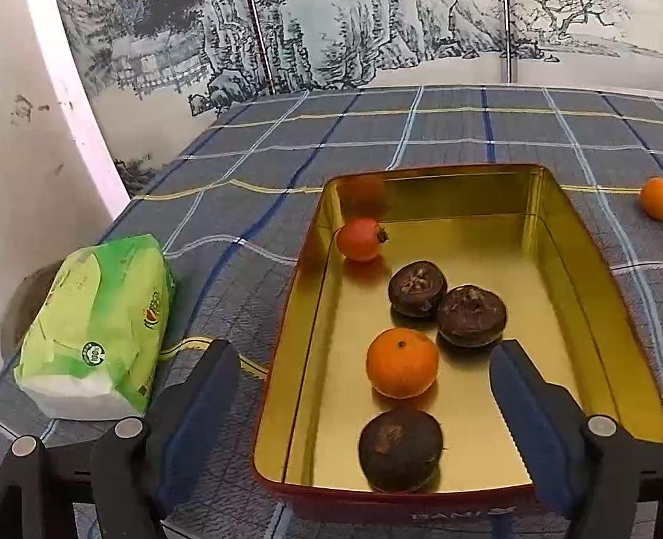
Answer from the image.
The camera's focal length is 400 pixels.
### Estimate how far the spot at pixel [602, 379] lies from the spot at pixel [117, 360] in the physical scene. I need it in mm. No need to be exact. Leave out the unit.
284

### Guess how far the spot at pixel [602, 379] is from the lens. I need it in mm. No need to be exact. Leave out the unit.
182

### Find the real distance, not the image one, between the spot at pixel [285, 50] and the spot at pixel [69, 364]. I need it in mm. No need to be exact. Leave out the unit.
715

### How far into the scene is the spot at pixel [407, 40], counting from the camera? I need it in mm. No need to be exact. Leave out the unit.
676

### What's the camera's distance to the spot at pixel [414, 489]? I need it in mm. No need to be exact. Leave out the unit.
168

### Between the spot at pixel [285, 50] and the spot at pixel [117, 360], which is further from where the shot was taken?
spot at pixel [285, 50]

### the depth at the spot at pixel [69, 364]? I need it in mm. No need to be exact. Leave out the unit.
206

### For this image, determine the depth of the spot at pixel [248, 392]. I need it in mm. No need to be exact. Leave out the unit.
220

